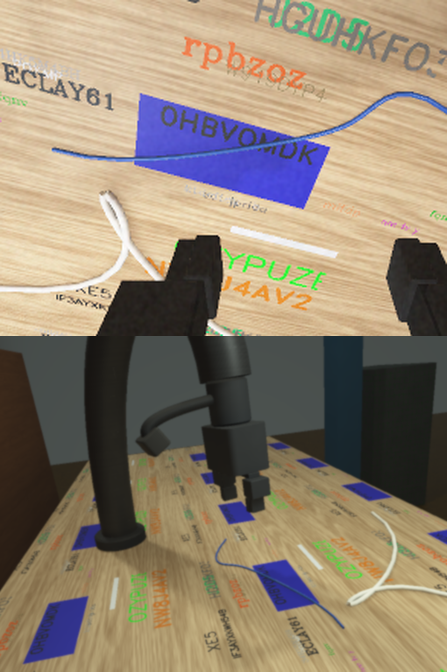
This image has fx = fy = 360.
Operator: Give the depth of the spot at x=388, y=191 relative to the camera. (in m) A rough figure will do.
Robot: 0.23 m.
Operator: Give the 3D distance separating the spot at x=380, y=48 and the spot at x=84, y=327. (in m) A rough figure will do.
Robot: 0.36 m.
Operator: The spot at x=17, y=197 vs the spot at x=84, y=327: is the first one farther from the camera? (yes/no)
Robot: No.
